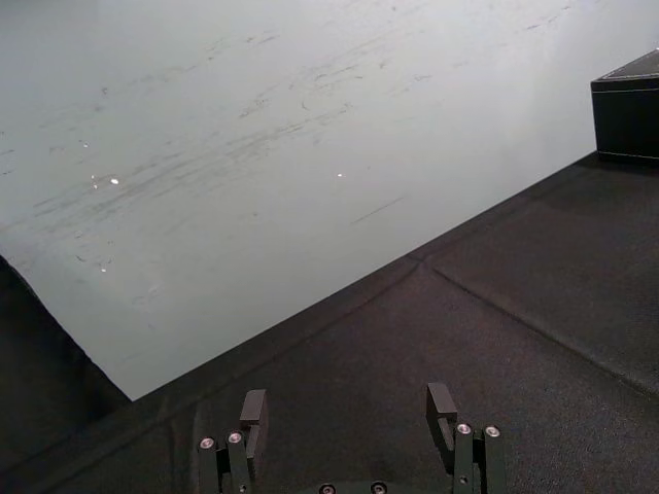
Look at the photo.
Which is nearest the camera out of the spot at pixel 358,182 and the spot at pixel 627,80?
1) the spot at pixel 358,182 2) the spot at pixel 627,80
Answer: 2) the spot at pixel 627,80
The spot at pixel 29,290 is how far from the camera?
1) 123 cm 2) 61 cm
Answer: 2) 61 cm
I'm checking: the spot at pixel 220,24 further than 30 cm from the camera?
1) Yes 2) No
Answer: 1) Yes
